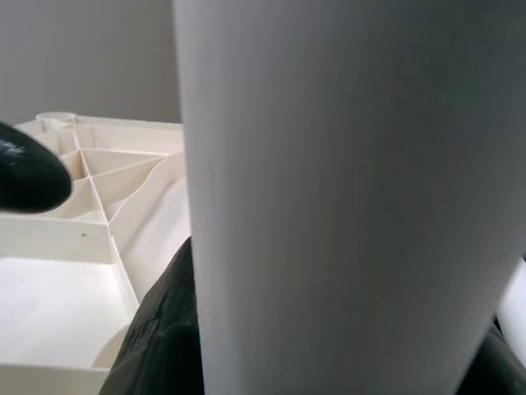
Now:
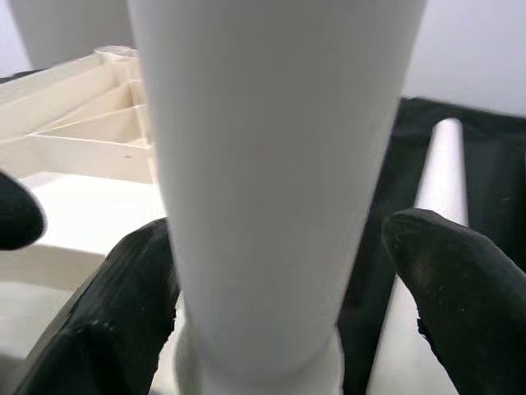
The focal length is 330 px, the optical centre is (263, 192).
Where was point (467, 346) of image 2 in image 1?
out of view
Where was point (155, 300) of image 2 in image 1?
on the gripper
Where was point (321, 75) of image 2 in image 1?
out of view
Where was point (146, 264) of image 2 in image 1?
on the gripper
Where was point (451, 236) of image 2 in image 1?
on the gripper
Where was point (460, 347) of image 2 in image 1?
out of view
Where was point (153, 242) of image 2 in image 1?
on the gripper
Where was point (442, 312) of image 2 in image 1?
on the gripper
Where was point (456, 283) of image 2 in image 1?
out of view
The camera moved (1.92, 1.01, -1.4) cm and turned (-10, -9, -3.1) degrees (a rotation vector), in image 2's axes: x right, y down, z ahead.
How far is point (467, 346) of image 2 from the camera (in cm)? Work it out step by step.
Match in image 1: out of view, so can't triangulate
Depth ≈ 6.3 cm
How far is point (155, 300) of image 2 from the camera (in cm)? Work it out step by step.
Match in image 1: it moves with the camera, so can't triangulate
Depth ≈ 7.0 cm
